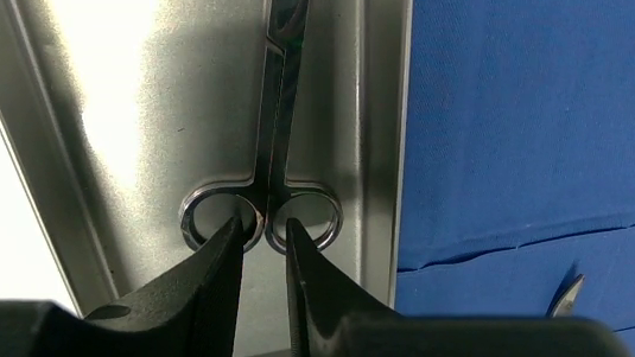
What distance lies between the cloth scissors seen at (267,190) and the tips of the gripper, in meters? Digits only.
0.013

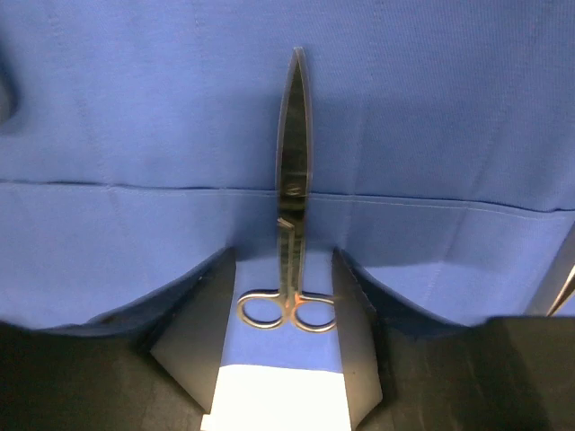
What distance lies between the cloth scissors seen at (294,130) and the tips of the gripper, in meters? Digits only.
0.058

